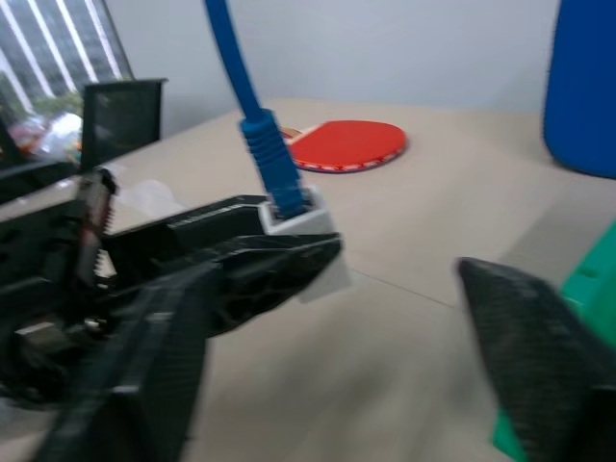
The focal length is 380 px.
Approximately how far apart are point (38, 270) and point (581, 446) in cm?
11.6

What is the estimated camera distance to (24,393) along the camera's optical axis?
0.323ft

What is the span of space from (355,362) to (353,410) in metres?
0.03

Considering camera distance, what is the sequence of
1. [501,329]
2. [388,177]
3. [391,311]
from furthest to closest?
[388,177] > [391,311] > [501,329]

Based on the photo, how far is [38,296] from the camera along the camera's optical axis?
0.09 meters

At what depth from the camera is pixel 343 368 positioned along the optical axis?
209 mm

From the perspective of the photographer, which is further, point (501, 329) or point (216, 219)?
point (216, 219)

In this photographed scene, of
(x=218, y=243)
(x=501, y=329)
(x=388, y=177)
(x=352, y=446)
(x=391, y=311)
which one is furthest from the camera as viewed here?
(x=388, y=177)

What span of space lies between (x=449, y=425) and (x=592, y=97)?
289 millimetres

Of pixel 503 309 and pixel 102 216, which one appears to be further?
pixel 102 216

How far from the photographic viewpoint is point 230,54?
0.299ft

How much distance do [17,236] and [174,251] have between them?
4.5 centimetres

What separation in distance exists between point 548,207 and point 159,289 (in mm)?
307

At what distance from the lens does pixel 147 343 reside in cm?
6.5

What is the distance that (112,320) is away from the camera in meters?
0.10

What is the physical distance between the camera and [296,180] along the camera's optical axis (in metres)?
0.11

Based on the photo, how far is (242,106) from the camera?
0.10m

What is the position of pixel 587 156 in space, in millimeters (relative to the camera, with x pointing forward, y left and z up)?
(322, -246, 64)

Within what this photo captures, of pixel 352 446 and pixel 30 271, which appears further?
pixel 352 446

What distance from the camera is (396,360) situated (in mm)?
206

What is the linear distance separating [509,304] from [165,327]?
0.222 ft

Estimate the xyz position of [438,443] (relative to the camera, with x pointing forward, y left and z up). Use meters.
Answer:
(0.167, -0.061, -0.094)

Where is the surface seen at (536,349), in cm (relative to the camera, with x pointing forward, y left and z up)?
(6.9, -4.3, -2.2)
